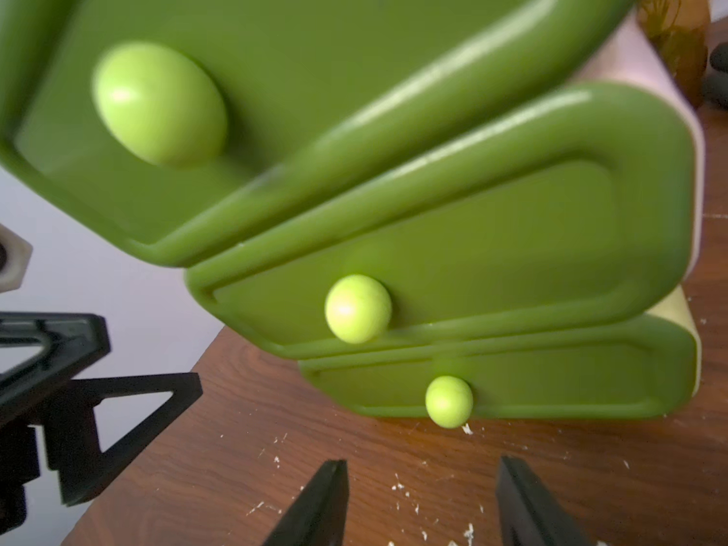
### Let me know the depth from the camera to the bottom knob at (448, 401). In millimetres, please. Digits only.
155

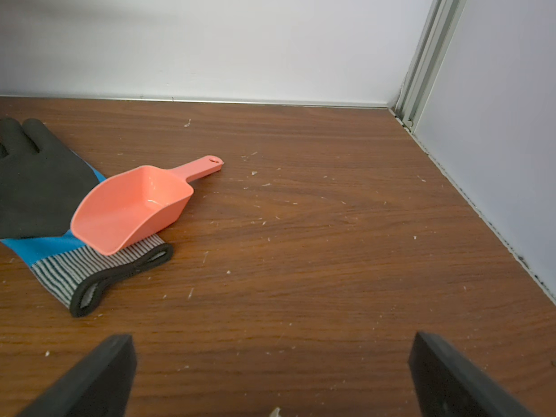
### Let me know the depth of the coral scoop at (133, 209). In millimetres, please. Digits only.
251

